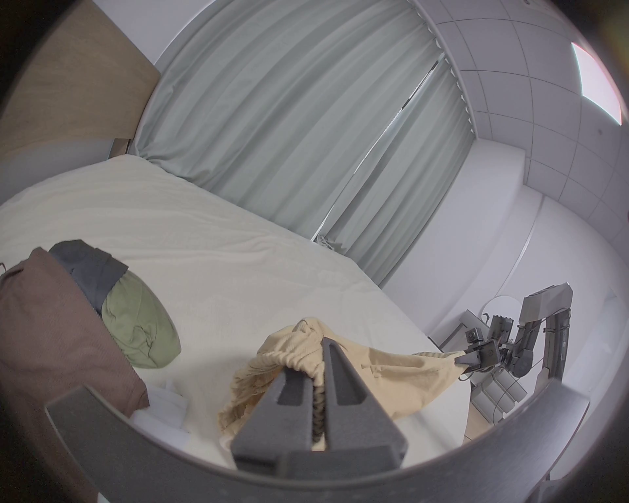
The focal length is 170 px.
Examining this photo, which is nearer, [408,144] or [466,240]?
[408,144]

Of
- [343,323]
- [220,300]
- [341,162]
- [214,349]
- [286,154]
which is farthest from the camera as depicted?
[341,162]

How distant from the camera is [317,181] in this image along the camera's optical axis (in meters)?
1.172

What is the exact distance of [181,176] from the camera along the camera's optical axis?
0.765 metres

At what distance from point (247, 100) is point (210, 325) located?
1106 millimetres

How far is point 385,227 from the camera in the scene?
172.7 centimetres

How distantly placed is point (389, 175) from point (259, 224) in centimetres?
116.9

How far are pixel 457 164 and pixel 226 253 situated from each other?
8.902 ft

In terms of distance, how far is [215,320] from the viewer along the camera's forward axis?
277 mm

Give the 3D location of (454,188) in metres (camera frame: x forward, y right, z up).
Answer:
(1.786, 1.872, 0.848)

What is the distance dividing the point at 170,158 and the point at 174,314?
98.0 centimetres

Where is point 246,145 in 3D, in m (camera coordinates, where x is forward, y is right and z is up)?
(0.895, -0.414, 0.649)

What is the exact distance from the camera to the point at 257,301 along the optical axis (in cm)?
39.7

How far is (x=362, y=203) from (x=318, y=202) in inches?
15.69

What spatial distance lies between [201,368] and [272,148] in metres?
1.106

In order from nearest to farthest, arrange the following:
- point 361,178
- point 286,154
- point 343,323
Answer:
point 343,323 → point 286,154 → point 361,178

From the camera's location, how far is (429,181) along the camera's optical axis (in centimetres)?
159.6

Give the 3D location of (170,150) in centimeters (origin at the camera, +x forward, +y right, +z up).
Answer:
(67.7, -79.9, 56.3)

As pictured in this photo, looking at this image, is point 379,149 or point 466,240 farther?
point 466,240

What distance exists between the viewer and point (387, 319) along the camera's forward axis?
0.821 m

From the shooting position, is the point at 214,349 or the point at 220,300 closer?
the point at 214,349

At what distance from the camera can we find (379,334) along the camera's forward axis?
0.611 meters

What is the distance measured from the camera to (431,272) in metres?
1.821
